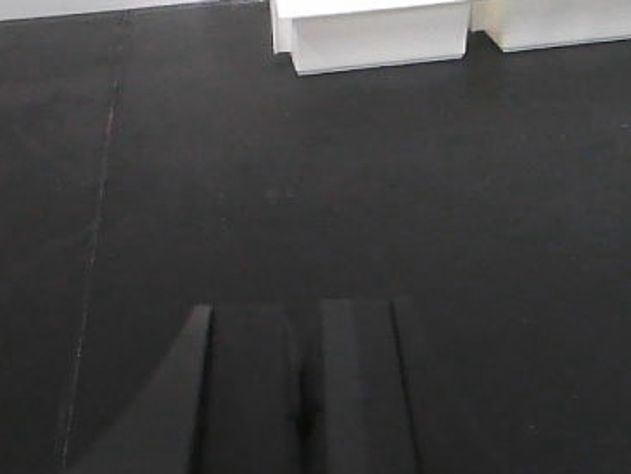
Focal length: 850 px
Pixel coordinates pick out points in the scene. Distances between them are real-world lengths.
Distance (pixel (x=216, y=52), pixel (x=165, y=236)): 11 inches
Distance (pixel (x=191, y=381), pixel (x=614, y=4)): 24 inches
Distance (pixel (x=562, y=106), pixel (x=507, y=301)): 8 inches
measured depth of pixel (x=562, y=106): 22 inches
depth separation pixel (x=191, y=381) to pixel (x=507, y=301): 12 inches
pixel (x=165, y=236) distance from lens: 18 inches
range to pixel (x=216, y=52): 27 inches
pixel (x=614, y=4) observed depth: 25 inches
